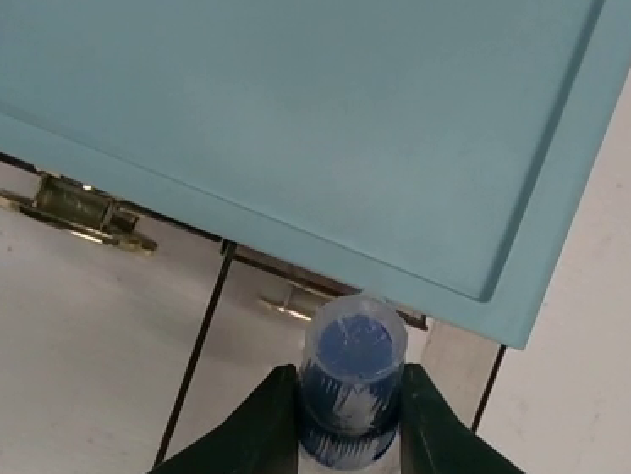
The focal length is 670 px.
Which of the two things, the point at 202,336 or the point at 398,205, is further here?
the point at 202,336

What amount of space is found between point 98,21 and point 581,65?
115 mm

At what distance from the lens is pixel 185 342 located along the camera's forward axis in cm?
30.0

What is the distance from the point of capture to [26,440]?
0.290 metres

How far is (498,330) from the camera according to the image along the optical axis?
6.50 inches

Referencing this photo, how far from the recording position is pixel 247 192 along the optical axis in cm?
15.9

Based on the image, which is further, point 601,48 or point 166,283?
point 166,283

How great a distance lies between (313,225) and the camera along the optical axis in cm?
16.1

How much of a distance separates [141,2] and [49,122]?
33 mm

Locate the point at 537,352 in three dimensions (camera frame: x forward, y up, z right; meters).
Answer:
(0.323, -0.058, 0.111)

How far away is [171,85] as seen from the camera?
157 millimetres

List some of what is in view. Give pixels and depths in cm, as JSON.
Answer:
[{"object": "blue cap", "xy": [354, 368], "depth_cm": 12.5}]

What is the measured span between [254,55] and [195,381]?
0.592ft

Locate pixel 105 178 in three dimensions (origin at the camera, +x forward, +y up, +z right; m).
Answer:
(0.153, 0.012, -0.046)

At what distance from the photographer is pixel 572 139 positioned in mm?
168

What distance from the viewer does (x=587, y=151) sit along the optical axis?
0.168m

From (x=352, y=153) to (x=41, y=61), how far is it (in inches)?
2.79

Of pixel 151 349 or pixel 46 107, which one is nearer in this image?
pixel 46 107
